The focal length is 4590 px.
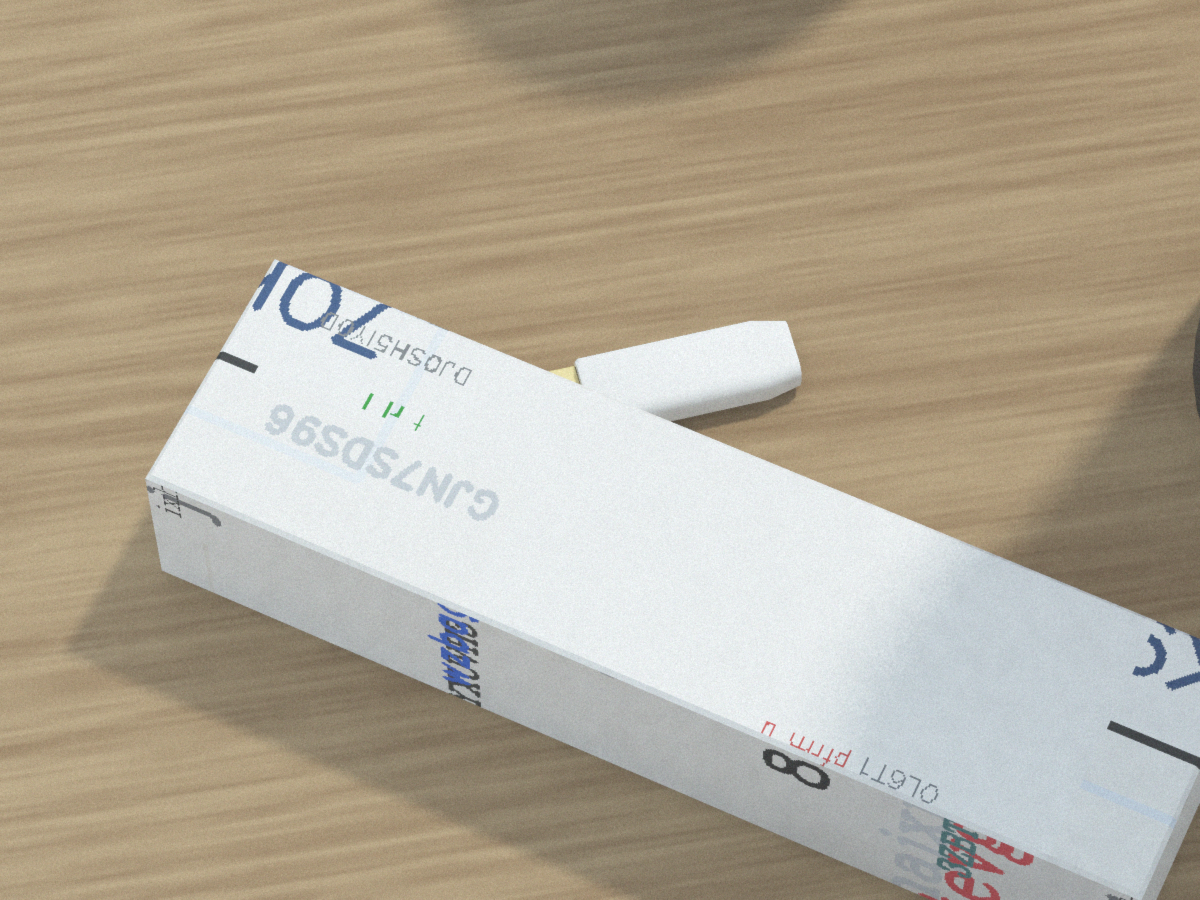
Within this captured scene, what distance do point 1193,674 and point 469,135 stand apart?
0.181 meters

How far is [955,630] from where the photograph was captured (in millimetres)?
764

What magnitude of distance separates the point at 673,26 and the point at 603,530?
13.2cm

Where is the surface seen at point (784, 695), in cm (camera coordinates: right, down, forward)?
(3.1, 4.1, 75.8)

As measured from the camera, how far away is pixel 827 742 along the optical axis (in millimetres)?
754

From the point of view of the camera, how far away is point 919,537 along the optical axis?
0.773 m

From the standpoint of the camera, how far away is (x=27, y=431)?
0.823m

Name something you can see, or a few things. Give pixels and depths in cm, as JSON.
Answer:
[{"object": "plug", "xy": [696, 370], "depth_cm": 81.9}]

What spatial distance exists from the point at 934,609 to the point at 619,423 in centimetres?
6.3

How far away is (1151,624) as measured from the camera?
2.509 feet

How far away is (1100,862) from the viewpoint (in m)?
0.744

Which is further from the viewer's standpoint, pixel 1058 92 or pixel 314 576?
pixel 1058 92

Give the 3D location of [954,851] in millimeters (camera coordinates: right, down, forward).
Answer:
(59, 66, 758)

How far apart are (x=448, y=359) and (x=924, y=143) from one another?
4.52 inches

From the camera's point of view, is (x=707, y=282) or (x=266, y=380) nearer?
(x=266, y=380)

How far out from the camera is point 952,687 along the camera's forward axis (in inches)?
29.89

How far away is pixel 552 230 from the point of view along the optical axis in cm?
84.4
